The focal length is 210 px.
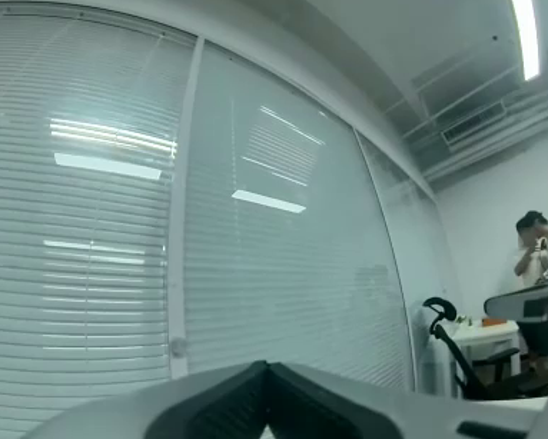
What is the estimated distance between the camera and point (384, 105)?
8.374 feet

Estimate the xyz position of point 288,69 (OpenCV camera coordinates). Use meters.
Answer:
(0.086, -0.927, 1.224)

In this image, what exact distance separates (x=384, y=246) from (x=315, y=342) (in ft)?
2.342

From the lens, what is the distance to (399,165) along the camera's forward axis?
1.998m

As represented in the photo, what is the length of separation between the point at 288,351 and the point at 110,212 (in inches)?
21.06

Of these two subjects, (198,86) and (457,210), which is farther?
(457,210)

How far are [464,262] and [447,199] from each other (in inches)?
39.79

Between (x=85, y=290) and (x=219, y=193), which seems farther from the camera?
(x=219, y=193)

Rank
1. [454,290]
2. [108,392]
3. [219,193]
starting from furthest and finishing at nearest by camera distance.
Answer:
[454,290] > [219,193] > [108,392]

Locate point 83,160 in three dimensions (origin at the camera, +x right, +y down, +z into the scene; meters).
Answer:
(-0.417, -0.146, 0.389)

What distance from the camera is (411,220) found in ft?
5.143

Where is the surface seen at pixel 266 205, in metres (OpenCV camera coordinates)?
(-0.022, -0.044, 0.660)

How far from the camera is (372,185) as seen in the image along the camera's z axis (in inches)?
49.86

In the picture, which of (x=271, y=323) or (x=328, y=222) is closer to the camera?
(x=271, y=323)

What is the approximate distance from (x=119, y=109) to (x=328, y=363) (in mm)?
941

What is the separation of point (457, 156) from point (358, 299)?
3.107 m

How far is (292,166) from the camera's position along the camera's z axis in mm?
821

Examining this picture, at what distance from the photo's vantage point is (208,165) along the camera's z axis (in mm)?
588

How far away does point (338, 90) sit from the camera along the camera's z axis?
1680mm

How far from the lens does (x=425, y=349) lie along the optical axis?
1.013 m

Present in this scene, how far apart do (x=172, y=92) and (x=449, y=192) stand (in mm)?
3785

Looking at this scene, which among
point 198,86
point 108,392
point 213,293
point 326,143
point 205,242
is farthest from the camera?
point 326,143

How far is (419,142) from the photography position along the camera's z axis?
289.0 cm
